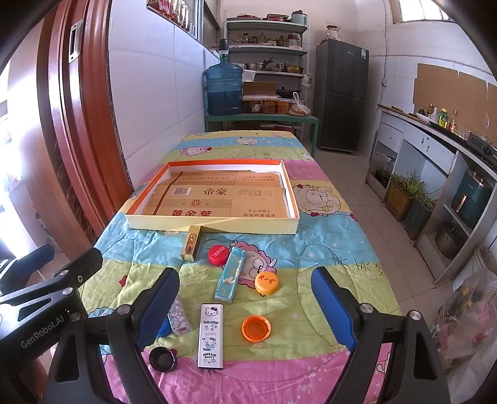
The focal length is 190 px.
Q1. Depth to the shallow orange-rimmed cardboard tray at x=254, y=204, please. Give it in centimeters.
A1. 36.3 cm

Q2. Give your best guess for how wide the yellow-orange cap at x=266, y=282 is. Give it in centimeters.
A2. 2.9 cm

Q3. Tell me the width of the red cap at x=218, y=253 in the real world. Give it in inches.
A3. 1.1 in

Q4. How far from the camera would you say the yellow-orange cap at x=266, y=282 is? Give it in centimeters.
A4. 22.4 cm

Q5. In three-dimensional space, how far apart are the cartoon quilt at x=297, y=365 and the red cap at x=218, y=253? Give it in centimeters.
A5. 17.9 cm

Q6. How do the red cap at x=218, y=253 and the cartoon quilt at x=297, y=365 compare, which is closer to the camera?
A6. the cartoon quilt

